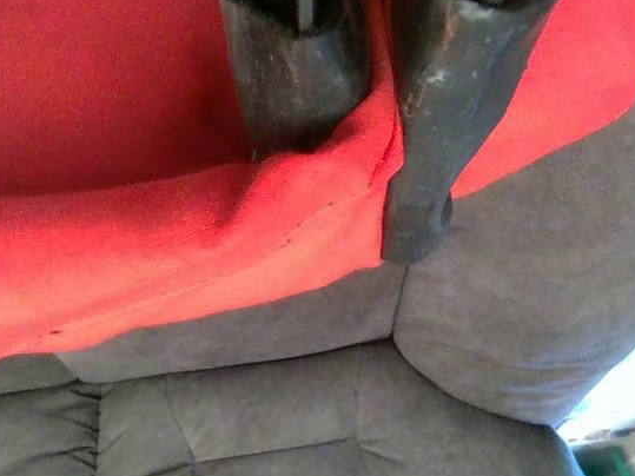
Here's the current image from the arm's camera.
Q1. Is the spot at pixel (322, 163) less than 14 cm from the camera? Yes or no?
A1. Yes

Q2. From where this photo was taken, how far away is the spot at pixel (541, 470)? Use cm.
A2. 59.9 cm

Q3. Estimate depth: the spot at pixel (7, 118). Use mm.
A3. 87 mm

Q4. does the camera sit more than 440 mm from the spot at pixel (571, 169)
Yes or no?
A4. No

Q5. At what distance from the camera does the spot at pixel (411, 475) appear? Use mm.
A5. 592 mm

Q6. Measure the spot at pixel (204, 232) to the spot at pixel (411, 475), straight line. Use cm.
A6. 63.2 cm

